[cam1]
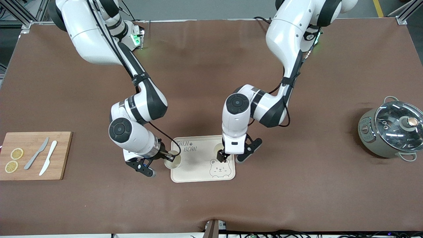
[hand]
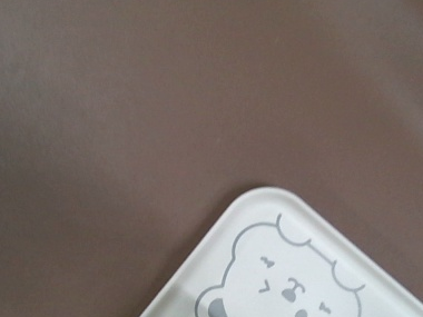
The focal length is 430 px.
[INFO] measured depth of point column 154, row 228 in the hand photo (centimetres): 27.7
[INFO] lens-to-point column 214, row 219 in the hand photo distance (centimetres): 28.1
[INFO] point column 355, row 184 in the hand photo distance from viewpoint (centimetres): 29.5
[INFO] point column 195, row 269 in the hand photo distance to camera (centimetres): 27.1
